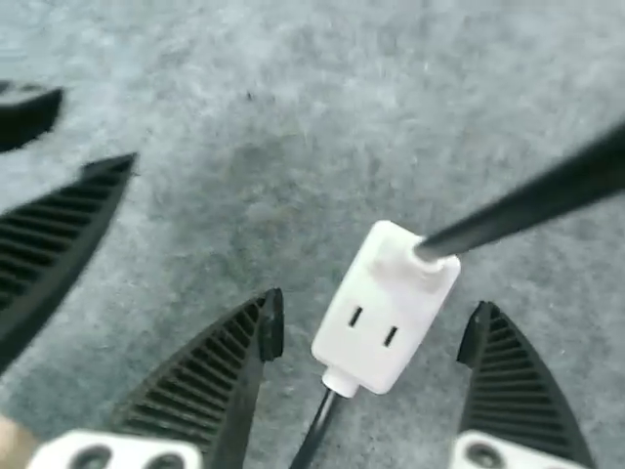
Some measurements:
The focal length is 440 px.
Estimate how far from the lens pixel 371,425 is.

15.8 cm

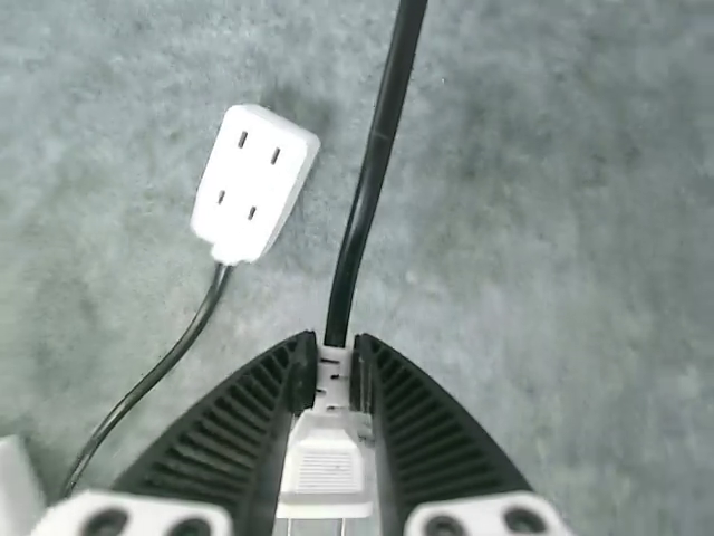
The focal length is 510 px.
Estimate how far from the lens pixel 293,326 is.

23.0 cm

